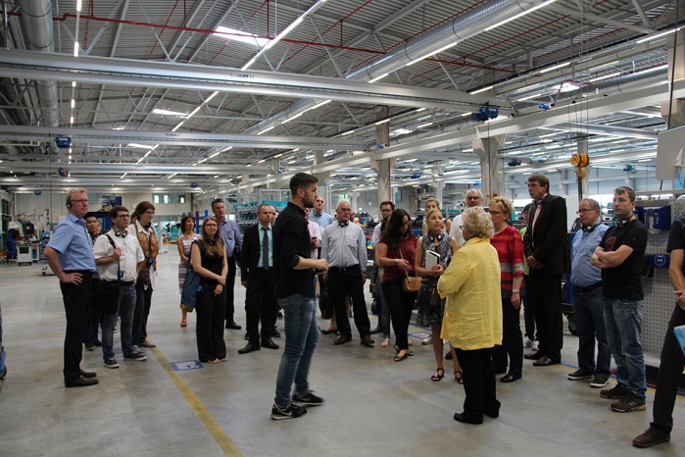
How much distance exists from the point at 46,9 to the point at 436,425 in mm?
6714

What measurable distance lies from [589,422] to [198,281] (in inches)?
147

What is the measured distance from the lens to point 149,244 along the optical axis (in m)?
5.82

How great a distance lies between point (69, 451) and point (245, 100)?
12849 millimetres

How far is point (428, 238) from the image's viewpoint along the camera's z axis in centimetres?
479

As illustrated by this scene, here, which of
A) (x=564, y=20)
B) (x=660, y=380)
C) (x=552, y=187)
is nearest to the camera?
(x=660, y=380)

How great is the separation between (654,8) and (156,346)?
9324mm

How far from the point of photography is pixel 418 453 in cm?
308

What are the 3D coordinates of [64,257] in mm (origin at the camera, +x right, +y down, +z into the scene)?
(-2401, 249, 4348)

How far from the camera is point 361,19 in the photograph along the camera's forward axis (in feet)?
30.4

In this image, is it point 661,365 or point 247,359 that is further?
point 247,359

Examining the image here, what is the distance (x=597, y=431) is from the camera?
338 centimetres

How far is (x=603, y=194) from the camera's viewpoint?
29.4m

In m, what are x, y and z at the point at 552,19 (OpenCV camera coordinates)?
(3.77, -3.76, 9.06)

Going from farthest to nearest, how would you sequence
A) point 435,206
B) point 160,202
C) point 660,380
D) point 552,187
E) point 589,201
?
point 160,202, point 552,187, point 435,206, point 589,201, point 660,380

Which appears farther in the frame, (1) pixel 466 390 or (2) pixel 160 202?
(2) pixel 160 202

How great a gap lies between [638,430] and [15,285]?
14.4 meters

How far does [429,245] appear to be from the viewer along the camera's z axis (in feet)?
15.7

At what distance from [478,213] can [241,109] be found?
45.2ft

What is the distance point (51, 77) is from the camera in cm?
793

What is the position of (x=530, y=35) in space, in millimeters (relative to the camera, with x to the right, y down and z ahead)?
(3713, -3800, 9945)

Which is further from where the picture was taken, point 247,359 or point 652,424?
point 247,359

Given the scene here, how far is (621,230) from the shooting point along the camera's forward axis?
12.4 feet
